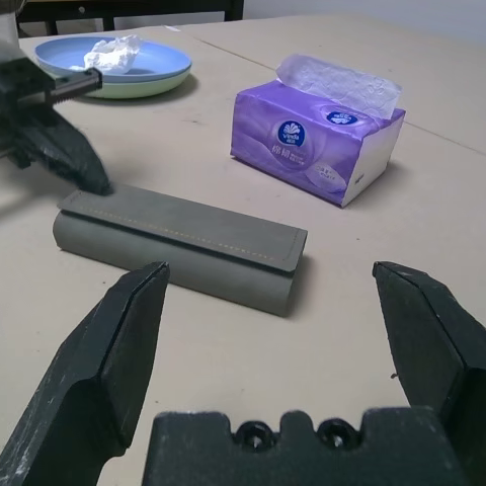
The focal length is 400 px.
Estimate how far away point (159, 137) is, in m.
0.403
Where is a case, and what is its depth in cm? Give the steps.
Pixel: (182, 249)
Edges: (58, 212), (293, 273)
Size in the image = √((293 − 58)² + (273 − 212)²) = 243 px
Physical size ≈ 15.2 cm
Depth = focal length × physical size ÷ size in the image = 400 × 15.2 ÷ 243 = 25.0 cm
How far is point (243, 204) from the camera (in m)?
0.318
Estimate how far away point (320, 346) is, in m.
0.214
